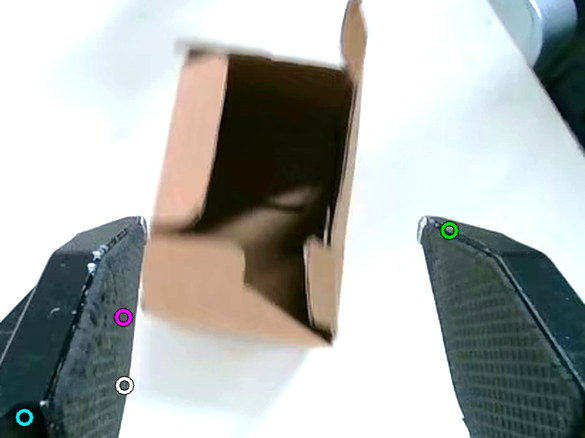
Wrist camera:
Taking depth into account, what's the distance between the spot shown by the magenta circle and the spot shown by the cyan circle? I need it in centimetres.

2.6

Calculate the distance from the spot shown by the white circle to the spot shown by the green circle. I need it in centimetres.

5.6

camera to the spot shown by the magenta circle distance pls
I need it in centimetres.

8.0

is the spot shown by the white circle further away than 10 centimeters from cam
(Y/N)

N.

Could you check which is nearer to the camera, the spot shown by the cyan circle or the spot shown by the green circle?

spot shown by the cyan circle

